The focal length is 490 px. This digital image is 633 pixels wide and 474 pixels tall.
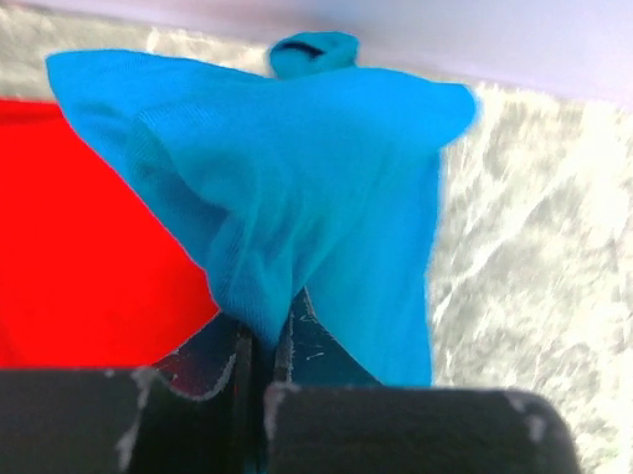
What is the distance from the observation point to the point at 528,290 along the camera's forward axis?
0.335 meters

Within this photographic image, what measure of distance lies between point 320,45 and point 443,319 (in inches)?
7.55

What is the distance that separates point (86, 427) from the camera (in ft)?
0.101

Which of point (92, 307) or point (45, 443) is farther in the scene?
point (92, 307)

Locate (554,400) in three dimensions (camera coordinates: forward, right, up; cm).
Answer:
(34.0, 16.3, -11.2)

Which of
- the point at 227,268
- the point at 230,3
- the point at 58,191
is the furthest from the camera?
the point at 230,3

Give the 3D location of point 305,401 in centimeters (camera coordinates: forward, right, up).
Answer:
(3.3, -0.1, -1.1)

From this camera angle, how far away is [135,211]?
0.271 m

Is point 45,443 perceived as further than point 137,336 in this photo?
No

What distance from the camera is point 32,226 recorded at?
10.43 inches

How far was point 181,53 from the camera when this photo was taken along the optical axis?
0.980 feet

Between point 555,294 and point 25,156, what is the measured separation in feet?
1.137

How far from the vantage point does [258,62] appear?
11.92 inches

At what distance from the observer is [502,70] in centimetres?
32.4

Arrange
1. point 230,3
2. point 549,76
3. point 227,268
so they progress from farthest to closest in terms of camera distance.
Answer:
point 549,76, point 230,3, point 227,268

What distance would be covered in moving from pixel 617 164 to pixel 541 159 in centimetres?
5.7

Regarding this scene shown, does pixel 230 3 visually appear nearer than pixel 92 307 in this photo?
No

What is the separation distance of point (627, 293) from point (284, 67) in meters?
0.281

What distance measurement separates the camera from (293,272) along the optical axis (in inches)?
5.48

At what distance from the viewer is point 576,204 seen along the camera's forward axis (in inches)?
13.36

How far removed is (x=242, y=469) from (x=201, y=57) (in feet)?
0.929

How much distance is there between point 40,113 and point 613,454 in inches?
17.26

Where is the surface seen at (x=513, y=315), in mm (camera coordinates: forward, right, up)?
(334, 133, -53)
